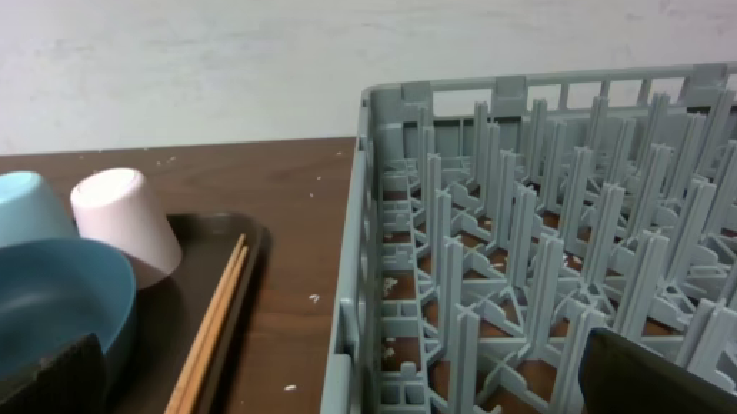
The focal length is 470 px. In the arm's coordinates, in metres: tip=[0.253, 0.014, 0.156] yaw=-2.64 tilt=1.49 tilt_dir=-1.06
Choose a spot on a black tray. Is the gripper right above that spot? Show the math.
Black tray: at (173, 301)
Spot straight below the gripper: below the picture
Offset right in the picture ≈ -0.154 m
Offset up in the picture ≈ 0.211 m
Picture right, in the arm's axes = (cos(yaw), sin(yaw)) = (cos(-2.64), sin(-2.64)) = (-0.877, -0.481)
Picture up, in the arm's axes = (-sin(yaw), cos(yaw)) = (0.481, -0.877)
Move = offset right · picture right + offset up · picture up = -0.154 · (-0.877, -0.481) + 0.211 · (0.481, -0.877) = (0.237, -0.111) m
Goal = tip + move = (0.253, 0.014) + (0.237, -0.111) = (0.490, -0.097) m
Length of the move = √(0.237² + (-0.111)²) = 0.262 m
Lined up (within 0.02 m)? 0.262 ≥ 0.02, so no
